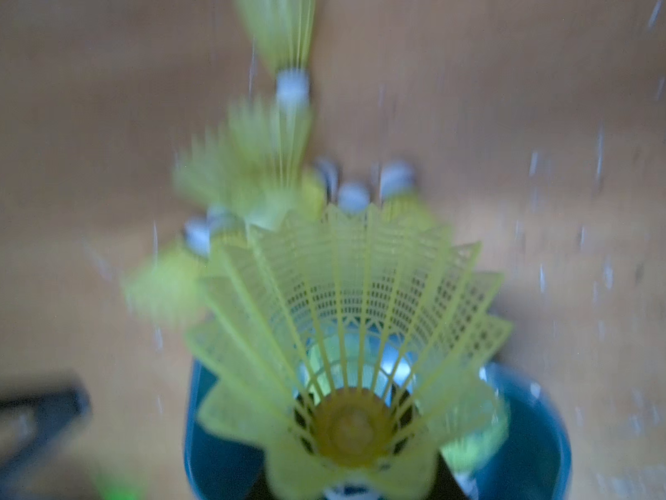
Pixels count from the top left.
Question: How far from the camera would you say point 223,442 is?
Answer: About 239 millimeters.

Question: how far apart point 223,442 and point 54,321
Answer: About 252 millimeters.

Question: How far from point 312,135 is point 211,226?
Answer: About 120 millimeters.

